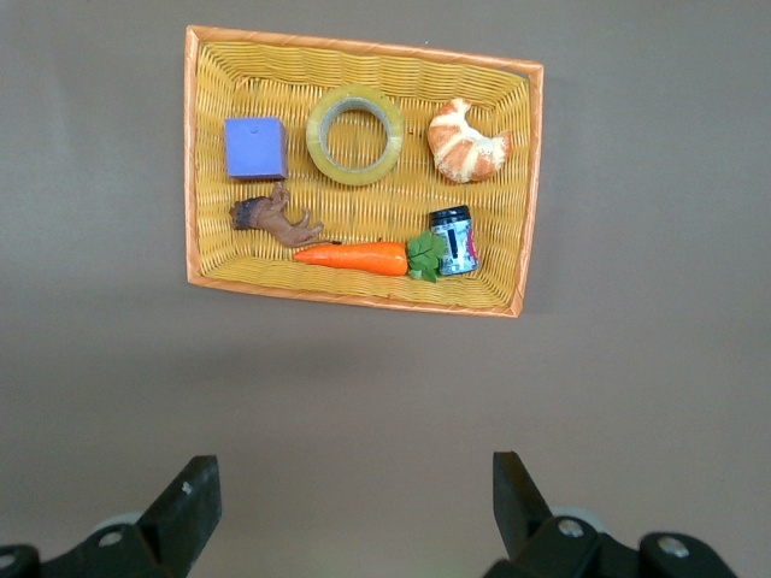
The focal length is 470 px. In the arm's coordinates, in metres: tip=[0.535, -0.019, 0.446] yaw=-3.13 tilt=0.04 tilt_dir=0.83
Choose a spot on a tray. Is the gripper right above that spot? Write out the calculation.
Tray: pixel (360, 296)
Going straight down, the gripper lands at: (383, 295)
Offset right in the picture: about -0.027 m
Offset up in the picture: about -0.001 m
Picture right, in the arm's axes = (cos(yaw), sin(yaw)) = (cos(-3.13), sin(-3.13)) = (-1.000, -0.012)
Picture up, in the arm's axes = (-sin(yaw), cos(yaw)) = (0.012, -1.000)
Move = offset right * picture right + offset up * picture up = -0.027 * (-1.000, -0.012) + (-0.001) * (0.012, -1.000) = (0.027, 0.001) m
Goal = tip + move = (0.535, -0.019) + (0.027, 0.001) = (0.562, -0.018) m
Distance to move = sqrt(0.027^2 + 0.001^2) = 0.027 m
Lined up (within 0.02 m)? 0.027 >= 0.02, so no
